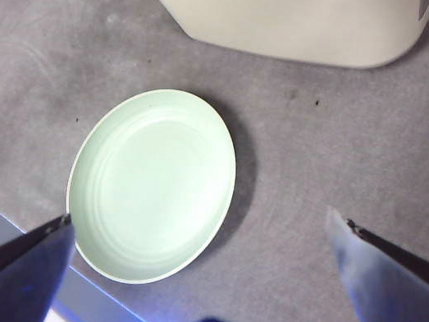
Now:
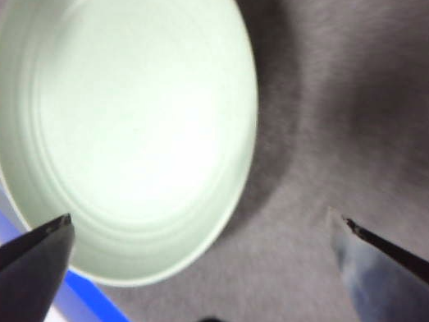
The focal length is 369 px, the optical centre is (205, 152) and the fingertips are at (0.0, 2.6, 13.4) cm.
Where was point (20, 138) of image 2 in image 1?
[85, 209]
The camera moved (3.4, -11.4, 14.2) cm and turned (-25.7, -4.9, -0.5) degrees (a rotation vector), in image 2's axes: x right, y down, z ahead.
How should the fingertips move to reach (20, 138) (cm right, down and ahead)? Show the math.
In image 1: (85, 209)
Lens distortion: small
Without the rotation = (85, 209) rotated by (25.7, 4.9, 0.5) degrees = (116, 39)
Shift in y = 39 - 138 = -99 px
Pixels from centre = 39 - 152 = -113 px
Depth = (focal length * move down - pixels from centre * move ahead) / shift = (369 * (-11.4) - (-113) * 14.2) / (-99) = (-4206.6 - (-1604.6)) / (-99) = -2602 / (-99) = 26.3 cm
Right of the camera = (x - centre x) * depth / focal length = (20 - 205) * 26.3 / 369 = -13.2 cm
Down from the camera = (y - centre y) * depth / focal length = (138 - 152) * 26.3 / 369 = -1.0 cm
Offset = (right, down, depth) - fingertips = (-13.2, -1.0, 26.3) - (0.0, 2.6, 13.4) = (-13.2, -3.6, 12.9) cm
Is that point where the fingertips would close? no
